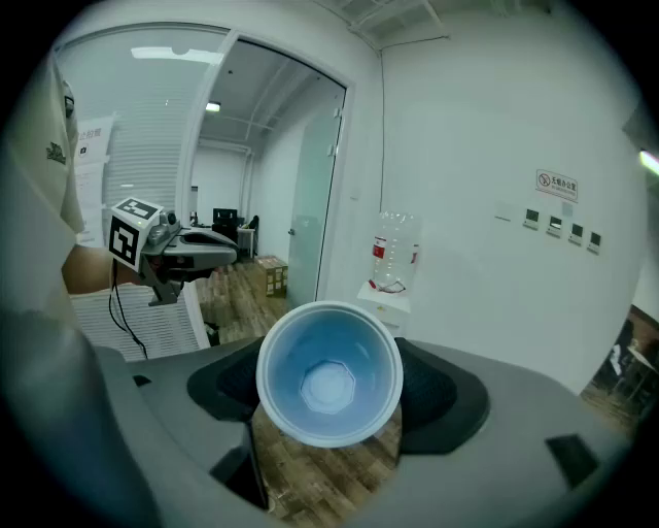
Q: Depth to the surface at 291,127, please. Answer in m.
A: 2.06 meters
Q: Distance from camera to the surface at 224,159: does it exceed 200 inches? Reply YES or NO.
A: NO
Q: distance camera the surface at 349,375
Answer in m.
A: 0.09 meters
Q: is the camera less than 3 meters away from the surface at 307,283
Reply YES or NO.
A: YES
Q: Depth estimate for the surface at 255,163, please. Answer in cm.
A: 350 centimeters
